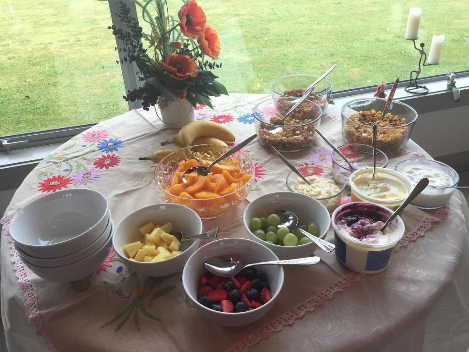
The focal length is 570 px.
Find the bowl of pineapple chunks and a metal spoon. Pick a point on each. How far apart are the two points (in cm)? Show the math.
Bowl of pineapple chunks: at (156, 239), depth ~ 98.6 cm
Metal spoon: at (238, 266), depth ~ 93.1 cm
Difference across the image ~ 14.7 cm
Depth difference = 98.6 - 93.1 = 5.5 cm
Total distance = sqrt(difference across the image**2 + depth difference**2) = sqrt(14.7**2 + 5.5**2) = 15.7 cm
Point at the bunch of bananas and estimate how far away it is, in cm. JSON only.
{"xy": [194, 138], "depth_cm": 135.4}
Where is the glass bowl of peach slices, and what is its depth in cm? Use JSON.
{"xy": [208, 187], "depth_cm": 112.1}
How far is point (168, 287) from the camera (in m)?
0.96
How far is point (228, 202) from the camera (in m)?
1.10
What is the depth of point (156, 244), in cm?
98.6
